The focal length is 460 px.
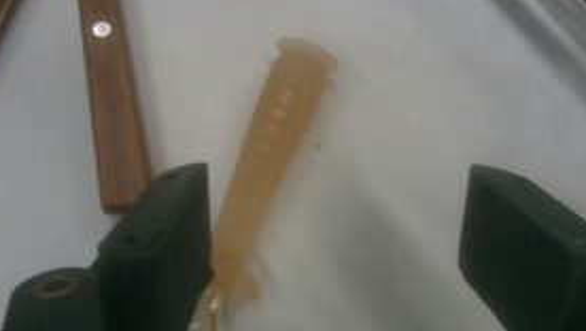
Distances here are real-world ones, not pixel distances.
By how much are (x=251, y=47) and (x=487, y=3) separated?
82 millimetres

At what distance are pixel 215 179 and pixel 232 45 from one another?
48mm

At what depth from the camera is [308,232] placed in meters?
0.145

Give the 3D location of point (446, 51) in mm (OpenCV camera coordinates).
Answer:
(51, -38, 153)

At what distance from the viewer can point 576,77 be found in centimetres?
14.8

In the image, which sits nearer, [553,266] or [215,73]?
[553,266]

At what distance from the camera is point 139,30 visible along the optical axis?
16.6 centimetres

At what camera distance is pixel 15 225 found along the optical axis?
15.4 centimetres

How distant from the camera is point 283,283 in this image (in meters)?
0.142

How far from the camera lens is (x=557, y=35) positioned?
5.95 inches

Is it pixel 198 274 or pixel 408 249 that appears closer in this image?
pixel 198 274

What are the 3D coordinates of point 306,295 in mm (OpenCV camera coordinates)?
(4, 40, 141)

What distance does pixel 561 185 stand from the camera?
0.141m

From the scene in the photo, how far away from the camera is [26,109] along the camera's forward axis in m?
0.163

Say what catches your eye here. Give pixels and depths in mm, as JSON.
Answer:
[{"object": "amber-handled spoon", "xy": [270, 149], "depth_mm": 136}]

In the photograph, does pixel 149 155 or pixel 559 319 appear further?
pixel 149 155

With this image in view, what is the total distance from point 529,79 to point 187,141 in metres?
0.114

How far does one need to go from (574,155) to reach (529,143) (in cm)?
1.4
